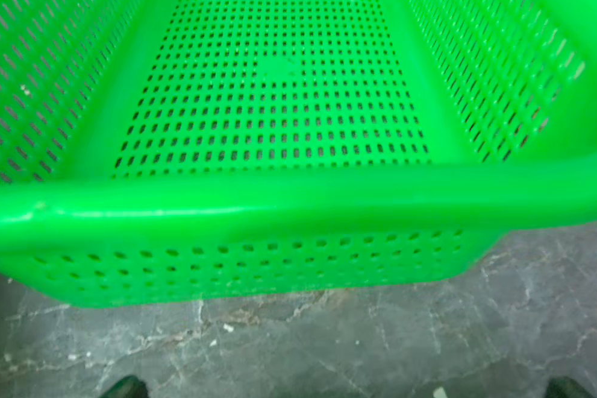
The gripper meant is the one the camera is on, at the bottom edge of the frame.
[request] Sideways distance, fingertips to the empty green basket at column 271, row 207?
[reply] Left: 18 mm.
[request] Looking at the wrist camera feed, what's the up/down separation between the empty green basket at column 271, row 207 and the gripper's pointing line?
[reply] Up: 40 mm.
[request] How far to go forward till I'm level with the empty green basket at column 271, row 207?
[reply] 12 mm.
